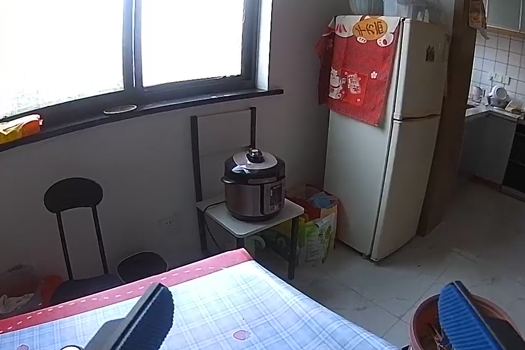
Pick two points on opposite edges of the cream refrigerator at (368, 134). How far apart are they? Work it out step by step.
Actual size ≈ 63.8 cm
Opposite edges: (328, 127), (434, 147)
Size in the image = √((434 − 328)² + (147 − 127)²) = 108 px
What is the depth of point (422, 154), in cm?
182.1
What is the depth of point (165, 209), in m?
1.492
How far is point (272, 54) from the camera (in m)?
1.626
